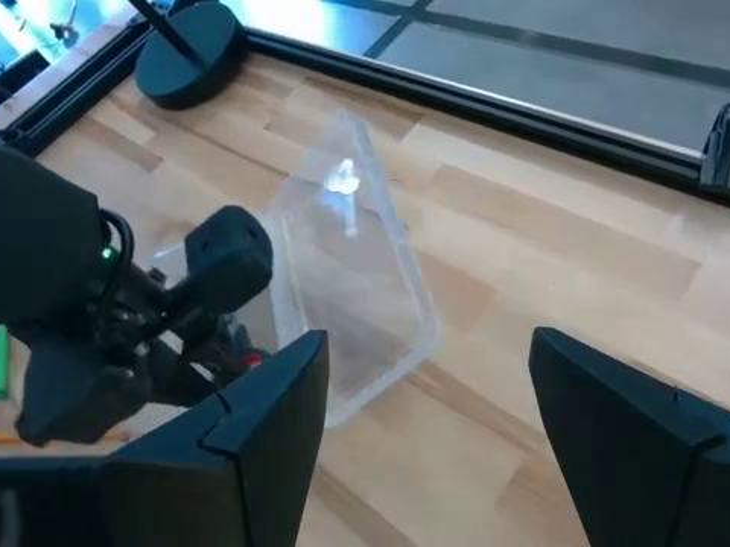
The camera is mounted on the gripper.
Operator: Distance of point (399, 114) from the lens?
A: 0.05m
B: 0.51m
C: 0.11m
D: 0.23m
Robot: B
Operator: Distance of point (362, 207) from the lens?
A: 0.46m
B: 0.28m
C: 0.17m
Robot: A
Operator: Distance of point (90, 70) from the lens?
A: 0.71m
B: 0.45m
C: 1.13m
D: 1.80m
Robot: A
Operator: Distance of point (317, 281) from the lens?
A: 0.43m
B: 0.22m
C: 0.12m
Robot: A
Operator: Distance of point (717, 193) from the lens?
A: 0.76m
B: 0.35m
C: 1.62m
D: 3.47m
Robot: B
